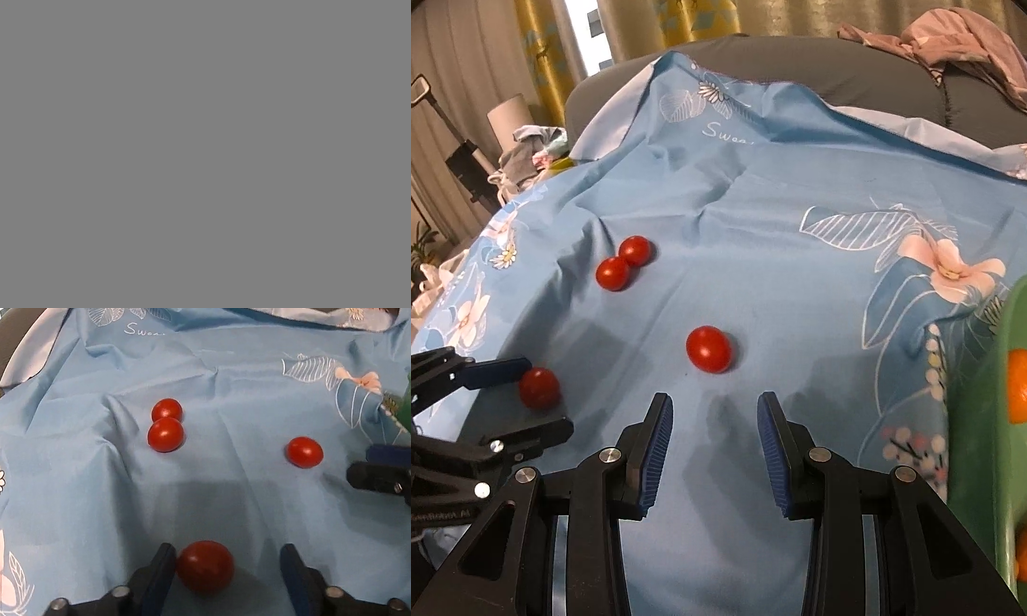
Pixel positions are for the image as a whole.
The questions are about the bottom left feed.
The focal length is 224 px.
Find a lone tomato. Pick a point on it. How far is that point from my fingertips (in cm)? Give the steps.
Where the fingertips would meet: pixel (231, 550), depth ≈ 13.1 cm
Lone tomato: pixel (304, 452), depth ≈ 16.7 cm
Ahead = object depth - fingertip depth = 16.7 - 13.1 = 3.6 cm
Right of the fingertips ≈ 5.7 cm
Down from the fingertips ≈ -6.6 cm
Total distance = √(ahead² + right² + down²) = √(3.6² + 5.7² + (-6.6)²) = 9.4 cm
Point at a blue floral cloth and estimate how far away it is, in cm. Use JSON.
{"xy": [231, 374], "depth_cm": 21.1}
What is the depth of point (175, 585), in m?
0.120
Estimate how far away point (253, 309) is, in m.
0.374
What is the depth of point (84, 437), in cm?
13.9
